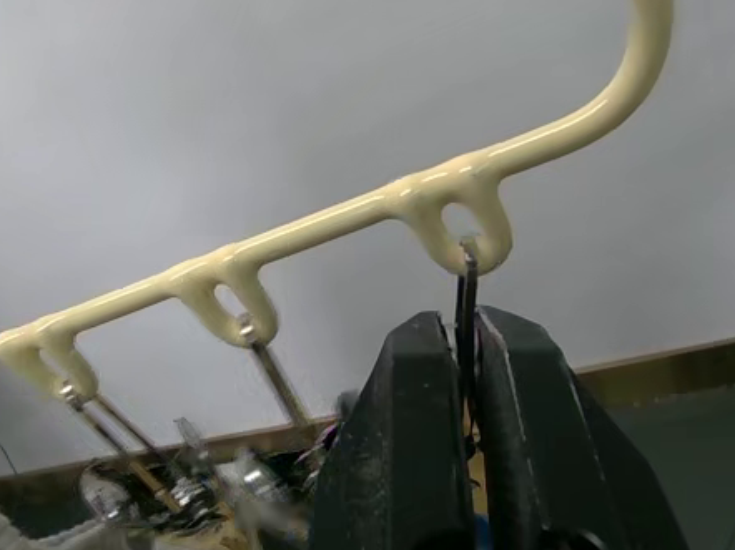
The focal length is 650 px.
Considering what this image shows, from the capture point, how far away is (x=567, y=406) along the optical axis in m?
0.073

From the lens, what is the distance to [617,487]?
6.4cm

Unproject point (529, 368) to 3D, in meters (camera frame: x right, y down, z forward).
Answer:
(0.020, 0.011, 0.078)

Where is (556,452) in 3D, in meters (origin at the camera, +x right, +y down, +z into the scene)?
(0.019, 0.018, 0.067)

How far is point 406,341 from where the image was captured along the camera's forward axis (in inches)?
3.44

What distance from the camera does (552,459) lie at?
6.6 centimetres

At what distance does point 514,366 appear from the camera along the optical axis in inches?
3.10

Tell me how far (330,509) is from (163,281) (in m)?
0.093

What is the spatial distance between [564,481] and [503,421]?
0.014 m

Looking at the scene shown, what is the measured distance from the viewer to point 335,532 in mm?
64

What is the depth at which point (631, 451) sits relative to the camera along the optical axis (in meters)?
0.069

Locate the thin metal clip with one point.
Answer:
(466, 278)

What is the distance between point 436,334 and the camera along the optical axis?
90 mm
